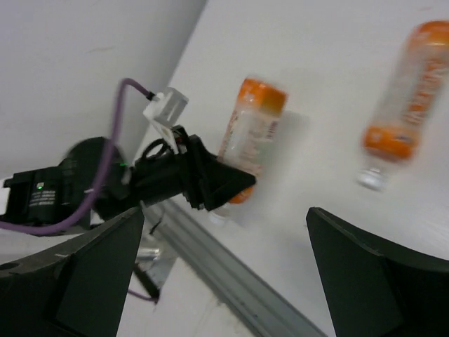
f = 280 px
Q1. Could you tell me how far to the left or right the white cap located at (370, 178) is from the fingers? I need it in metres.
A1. For the white cap located at (370, 178): 0.190 metres right.

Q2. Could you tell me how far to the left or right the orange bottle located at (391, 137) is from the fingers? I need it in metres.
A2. For the orange bottle located at (391, 137): 0.207 metres right.

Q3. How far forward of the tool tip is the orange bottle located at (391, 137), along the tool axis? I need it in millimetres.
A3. 174 millimetres or so.

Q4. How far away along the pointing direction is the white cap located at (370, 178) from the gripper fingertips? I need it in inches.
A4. 5.9 inches ahead.

